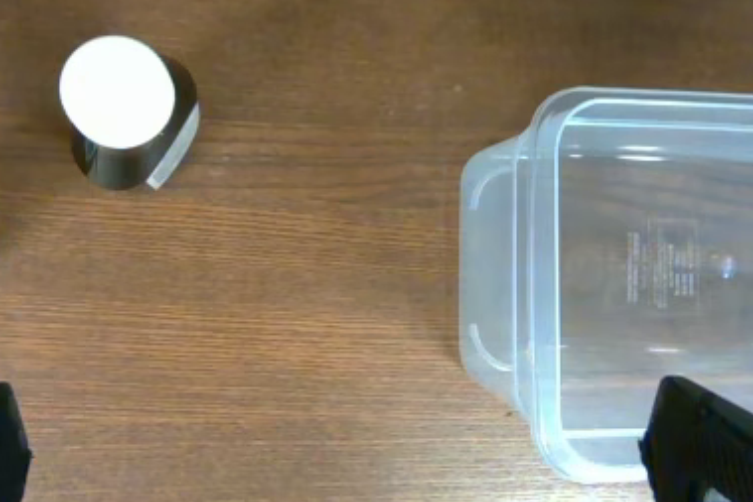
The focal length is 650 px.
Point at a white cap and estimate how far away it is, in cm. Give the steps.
Location: (116, 88)
Opposite edges: (75, 51), (158, 133)
Span in the image = sqrt((158 - 75)^2 + (133 - 51)^2) = 117 px
Actual span ≈ 3.1 cm
Depth = focal length * actual span / span in the image = 650 * 3.1 / 117 = 17.2 cm
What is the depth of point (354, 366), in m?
0.30
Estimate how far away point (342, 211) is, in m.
0.30
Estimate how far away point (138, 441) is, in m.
0.28
